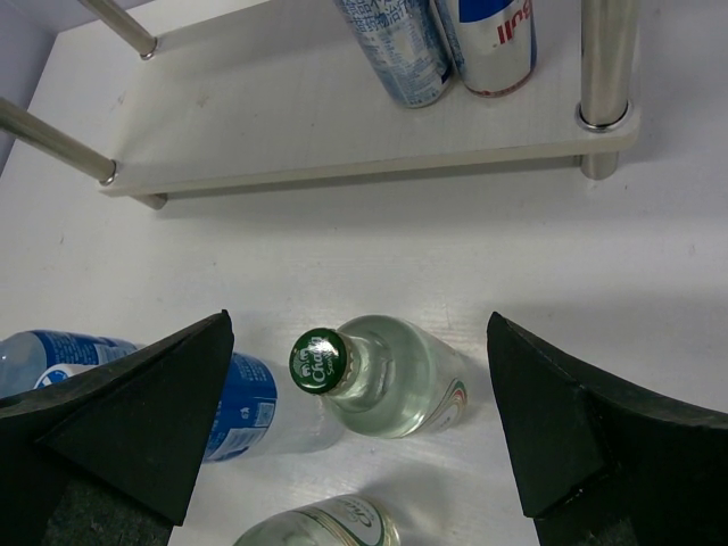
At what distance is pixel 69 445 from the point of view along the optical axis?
2.86 inches

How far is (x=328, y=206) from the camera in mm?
417

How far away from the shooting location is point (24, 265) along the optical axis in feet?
1.960

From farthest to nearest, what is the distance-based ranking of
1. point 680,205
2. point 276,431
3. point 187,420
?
point 680,205 > point 276,431 > point 187,420

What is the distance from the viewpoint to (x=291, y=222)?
429 millimetres

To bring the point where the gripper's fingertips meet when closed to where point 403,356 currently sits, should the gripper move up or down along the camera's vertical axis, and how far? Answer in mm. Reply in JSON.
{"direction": "down", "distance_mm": 23}

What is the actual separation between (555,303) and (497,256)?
0.054 metres

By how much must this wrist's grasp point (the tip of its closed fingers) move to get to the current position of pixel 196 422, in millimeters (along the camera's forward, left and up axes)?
(-28, 43, -23)

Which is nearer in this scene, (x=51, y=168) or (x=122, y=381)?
(x=122, y=381)

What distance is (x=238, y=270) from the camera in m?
0.439

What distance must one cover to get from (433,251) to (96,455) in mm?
301

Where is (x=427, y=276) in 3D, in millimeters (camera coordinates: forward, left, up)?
(356, -43, -5)

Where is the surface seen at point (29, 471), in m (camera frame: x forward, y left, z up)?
(0.064, 0.050, -0.029)

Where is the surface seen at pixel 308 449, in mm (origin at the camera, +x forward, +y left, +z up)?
(334, 48, -134)

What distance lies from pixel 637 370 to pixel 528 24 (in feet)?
0.728

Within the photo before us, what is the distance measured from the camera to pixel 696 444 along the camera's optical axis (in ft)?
0.165

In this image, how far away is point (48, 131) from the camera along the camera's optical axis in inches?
15.79

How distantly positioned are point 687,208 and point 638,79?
99 millimetres

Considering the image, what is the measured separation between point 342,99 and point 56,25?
0.712 metres

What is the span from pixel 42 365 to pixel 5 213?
1.821 feet

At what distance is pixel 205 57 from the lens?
0.456 meters

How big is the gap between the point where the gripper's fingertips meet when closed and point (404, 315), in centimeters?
20.7

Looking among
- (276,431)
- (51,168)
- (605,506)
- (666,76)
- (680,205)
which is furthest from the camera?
(51,168)

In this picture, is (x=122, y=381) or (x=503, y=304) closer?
(x=122, y=381)

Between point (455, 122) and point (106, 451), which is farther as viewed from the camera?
point (455, 122)

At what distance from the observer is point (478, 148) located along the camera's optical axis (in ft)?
0.976

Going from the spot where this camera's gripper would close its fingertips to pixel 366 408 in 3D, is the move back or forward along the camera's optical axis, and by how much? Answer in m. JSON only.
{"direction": "forward", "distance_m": 0.059}
